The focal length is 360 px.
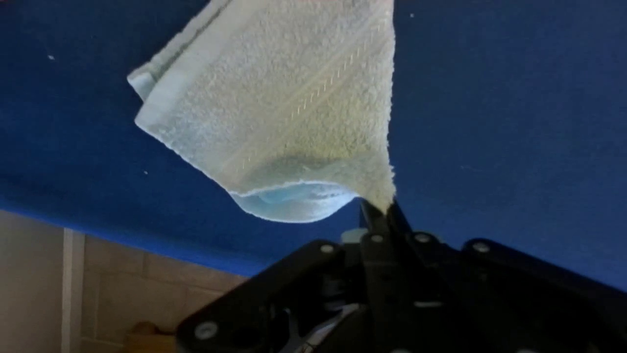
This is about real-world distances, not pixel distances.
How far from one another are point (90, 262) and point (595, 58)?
4.837ft

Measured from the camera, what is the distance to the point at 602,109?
0.251 m

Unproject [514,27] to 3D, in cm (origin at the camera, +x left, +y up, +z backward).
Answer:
(-12.9, 9.8, -23.3)

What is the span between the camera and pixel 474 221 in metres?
0.264

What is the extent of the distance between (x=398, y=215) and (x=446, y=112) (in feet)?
0.410

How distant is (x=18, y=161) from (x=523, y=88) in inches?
13.43

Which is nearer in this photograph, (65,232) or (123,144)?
(123,144)

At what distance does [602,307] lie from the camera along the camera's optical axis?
9.3 centimetres

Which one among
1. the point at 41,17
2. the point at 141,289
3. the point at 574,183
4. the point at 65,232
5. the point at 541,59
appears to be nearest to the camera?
the point at 41,17

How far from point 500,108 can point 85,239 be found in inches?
54.55

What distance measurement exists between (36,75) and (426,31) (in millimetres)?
248

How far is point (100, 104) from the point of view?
0.759 feet

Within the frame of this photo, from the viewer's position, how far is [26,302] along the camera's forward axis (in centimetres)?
103.6

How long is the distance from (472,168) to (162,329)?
1.416 m

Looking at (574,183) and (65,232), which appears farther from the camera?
(65,232)

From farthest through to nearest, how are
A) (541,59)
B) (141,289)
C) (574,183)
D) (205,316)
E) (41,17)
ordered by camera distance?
1. (141,289)
2. (574,183)
3. (541,59)
4. (41,17)
5. (205,316)

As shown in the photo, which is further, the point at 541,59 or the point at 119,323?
the point at 119,323

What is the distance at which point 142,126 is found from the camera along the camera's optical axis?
22.6 centimetres

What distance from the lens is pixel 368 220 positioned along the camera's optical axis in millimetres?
148

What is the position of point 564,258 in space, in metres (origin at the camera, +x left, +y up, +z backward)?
(-0.190, -0.061, -0.276)

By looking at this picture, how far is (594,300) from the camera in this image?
0.095 meters

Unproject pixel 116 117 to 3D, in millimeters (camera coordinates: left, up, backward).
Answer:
(130, 40, -234)

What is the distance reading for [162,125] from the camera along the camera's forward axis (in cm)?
22.6
